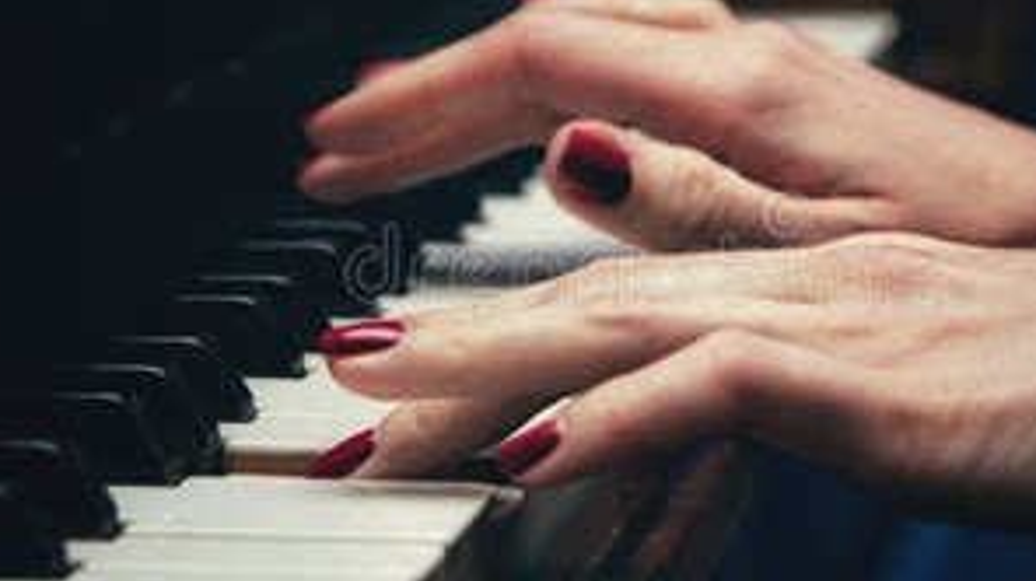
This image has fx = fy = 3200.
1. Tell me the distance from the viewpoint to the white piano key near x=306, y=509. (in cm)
41.4 centimetres
